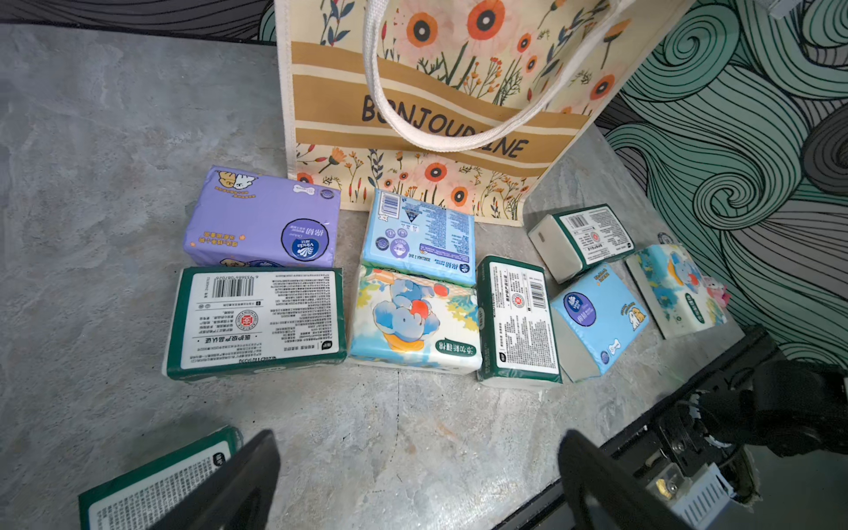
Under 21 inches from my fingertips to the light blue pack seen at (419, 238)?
Yes
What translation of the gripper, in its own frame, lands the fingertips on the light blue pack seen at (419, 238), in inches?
Right 0.1 inches, down 1.5 inches, forward 10.3 inches
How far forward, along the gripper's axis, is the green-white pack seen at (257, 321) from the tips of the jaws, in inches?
5.9 inches
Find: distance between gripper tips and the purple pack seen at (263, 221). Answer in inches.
10.7 inches
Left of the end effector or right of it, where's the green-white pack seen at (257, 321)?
Left
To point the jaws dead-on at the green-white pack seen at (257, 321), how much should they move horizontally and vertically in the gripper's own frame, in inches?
Left 5.5 inches, down 2.6 inches
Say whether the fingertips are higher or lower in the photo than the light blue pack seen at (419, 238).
Lower
